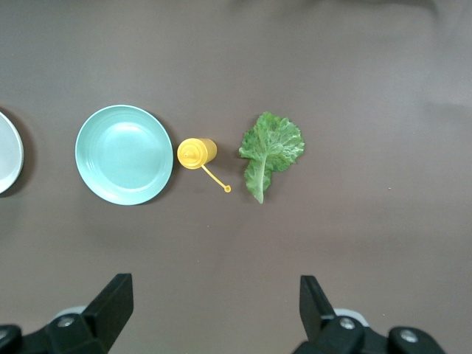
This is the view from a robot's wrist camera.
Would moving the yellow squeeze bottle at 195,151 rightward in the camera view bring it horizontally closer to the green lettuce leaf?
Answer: Yes
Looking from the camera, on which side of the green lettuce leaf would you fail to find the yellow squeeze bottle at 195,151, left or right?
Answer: Right
